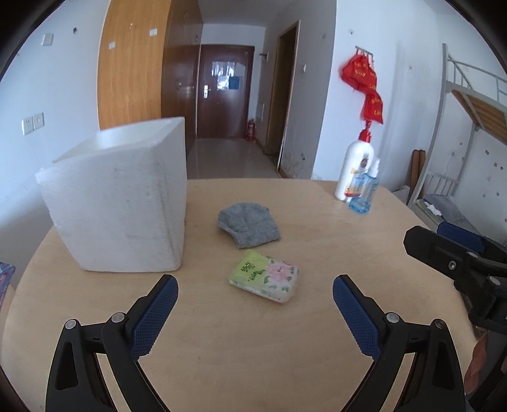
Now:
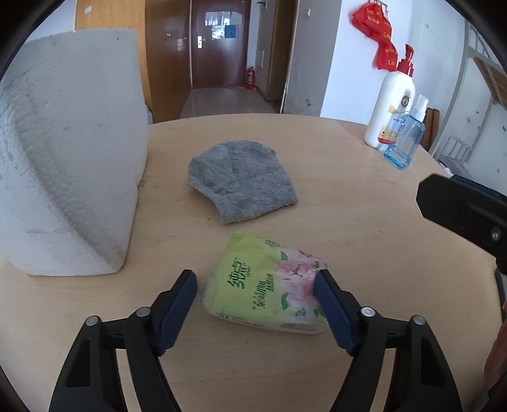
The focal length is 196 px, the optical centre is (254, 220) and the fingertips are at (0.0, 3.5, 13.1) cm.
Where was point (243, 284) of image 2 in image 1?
[250, 273]
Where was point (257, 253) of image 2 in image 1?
[258, 260]
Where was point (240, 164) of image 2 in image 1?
[248, 216]
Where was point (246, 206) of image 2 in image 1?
[251, 239]
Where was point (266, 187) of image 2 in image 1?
[262, 229]
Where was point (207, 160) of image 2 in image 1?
[229, 212]
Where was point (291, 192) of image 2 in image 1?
[277, 233]
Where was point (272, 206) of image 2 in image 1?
[265, 240]
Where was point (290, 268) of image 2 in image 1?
[275, 268]
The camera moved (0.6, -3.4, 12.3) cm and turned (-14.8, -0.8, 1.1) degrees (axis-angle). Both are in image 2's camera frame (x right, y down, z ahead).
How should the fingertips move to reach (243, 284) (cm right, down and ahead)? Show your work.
Same point in image 1: (250, 273)
Lens distortion: small
Corrected for the turn = (250, 273) rotated by (14.8, 0.8, -1.1) degrees = (253, 221)
Shift in y = 221 - 284 = -63 px
Pixels from centre = 221 - 220 = 1 px
Depth = (focal length · move down - pixels from centre · move ahead) / shift = (196 · (-3.4) - 1 · 12.3) / (-63) = (-666.4 - 12.3) / (-63) = -678.7 / (-63) = 10.8 cm
Right of the camera = (x - centre x) · depth / focal length = (243 - 254) · 10.8 / 196 = -0.6 cm
Down from the camera = (y - centre y) · depth / focal length = (284 - 220) · 10.8 / 196 = 3.5 cm
Offset = (right, down, depth) - fingertips = (-0.6, 3.5, 10.8) - (0.0, 3.5, 13.1) = (-0.6, 0.0, -2.3) cm
Between the fingers? yes
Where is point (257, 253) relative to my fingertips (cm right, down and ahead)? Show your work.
Same point in image 1: (258, 260)
Lens distortion: small
Corrected for the turn = (258, 260) rotated by (14.8, 0.8, -1.1) degrees = (261, 209)
Shift in y = 209 - 253 = -44 px
Pixels from centre = 209 - 220 = -11 px
Depth = (focal length · move down - pixels from centre · move ahead) / shift = (196 · (-3.4) - (-11) · 12.3) / (-44) = (-666.4 - (-135.3)) / (-44) = -531.1 / (-44) = 12.1 cm
Right of the camera = (x - centre x) · depth / focal length = (257 - 254) · 12.1 / 196 = 0.2 cm
Down from the camera = (y - centre y) · depth / focal length = (253 - 220) · 12.1 / 196 = 2.0 cm
Offset = (right, down, depth) - fingertips = (0.2, 2.0, 12.1) - (0.0, 3.5, 13.1) = (0.2, -1.5, -1.0) cm
Between the fingers? maybe
